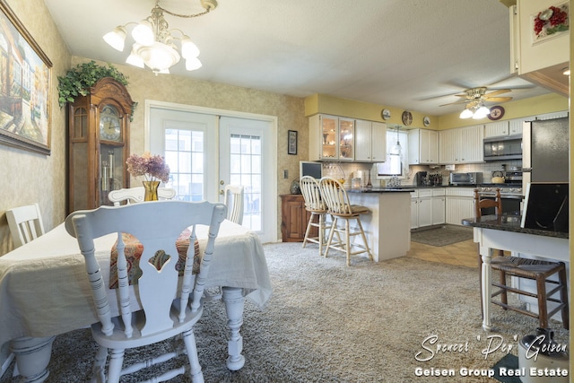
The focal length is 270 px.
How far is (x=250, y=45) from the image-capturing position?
9.50ft

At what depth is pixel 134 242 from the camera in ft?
3.75

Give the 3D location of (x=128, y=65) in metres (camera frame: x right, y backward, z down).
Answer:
(-1.97, -3.42, -1.57)

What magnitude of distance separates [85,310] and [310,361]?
111 cm

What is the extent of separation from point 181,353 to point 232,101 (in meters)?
3.44

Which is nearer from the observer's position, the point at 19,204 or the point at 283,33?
the point at 19,204

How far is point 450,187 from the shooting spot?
18.9 ft

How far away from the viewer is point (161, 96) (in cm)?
360

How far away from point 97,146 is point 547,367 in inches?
147

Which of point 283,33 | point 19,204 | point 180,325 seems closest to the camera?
point 180,325

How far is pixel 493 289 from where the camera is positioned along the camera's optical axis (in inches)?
99.9

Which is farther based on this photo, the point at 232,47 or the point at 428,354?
the point at 232,47

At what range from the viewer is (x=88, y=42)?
282 centimetres

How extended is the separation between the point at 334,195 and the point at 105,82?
2799 millimetres

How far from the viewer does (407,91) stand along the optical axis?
14.7 ft

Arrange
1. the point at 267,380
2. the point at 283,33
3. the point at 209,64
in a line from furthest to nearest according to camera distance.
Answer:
the point at 209,64
the point at 283,33
the point at 267,380

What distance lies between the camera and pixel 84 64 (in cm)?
281

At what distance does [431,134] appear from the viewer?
6156mm

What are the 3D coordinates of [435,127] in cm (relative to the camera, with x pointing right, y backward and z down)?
(336, -621, -144)

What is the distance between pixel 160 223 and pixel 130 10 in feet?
7.50

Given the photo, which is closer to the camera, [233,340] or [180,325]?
[180,325]

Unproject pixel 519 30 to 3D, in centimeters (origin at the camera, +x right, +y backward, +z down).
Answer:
(140, -165, -96)

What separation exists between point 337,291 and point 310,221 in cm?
156
